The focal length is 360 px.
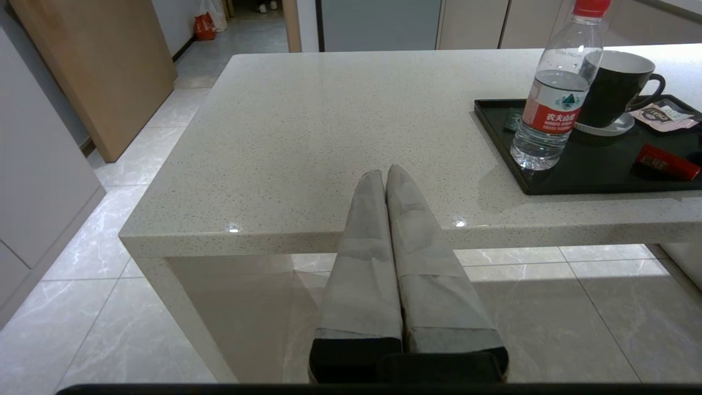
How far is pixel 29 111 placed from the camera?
1458 mm

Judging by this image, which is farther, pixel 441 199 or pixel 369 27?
pixel 369 27

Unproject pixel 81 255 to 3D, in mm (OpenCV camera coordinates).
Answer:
(-1230, 240, 1591)

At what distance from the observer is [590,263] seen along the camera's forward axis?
59.14 inches

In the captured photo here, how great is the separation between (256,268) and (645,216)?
0.79 m

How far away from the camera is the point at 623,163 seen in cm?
52.3

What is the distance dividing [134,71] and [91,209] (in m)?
1.15

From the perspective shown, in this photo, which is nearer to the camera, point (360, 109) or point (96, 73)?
point (360, 109)

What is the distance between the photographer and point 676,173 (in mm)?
486

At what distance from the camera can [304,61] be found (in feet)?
2.80

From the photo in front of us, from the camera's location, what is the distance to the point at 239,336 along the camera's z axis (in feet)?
2.41

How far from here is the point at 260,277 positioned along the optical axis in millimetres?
950

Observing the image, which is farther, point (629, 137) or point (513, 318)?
point (513, 318)

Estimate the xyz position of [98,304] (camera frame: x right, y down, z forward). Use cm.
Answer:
(-102.8, 40.9, 141.5)

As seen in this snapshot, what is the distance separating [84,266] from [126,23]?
1.72 m

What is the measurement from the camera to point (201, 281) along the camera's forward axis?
1.822 feet

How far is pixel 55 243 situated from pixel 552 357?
2.08m

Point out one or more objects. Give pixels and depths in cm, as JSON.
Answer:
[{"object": "tray", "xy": [496, 129], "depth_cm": 59.4}]
